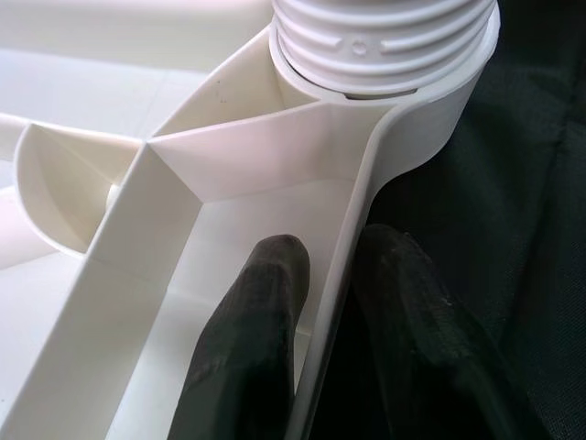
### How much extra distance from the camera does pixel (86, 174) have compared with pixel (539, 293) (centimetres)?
2.9 centimeters

